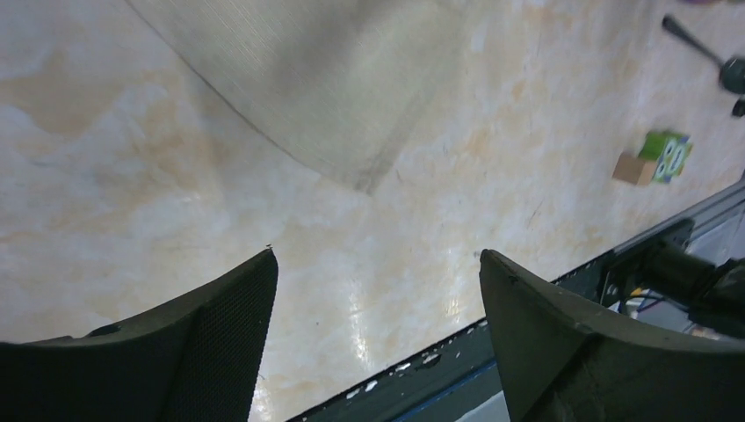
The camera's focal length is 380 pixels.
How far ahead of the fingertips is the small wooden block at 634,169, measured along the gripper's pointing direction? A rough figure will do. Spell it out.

Nineteen centimetres.

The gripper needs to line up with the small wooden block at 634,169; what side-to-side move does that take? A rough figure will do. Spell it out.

Twenty-five centimetres right.

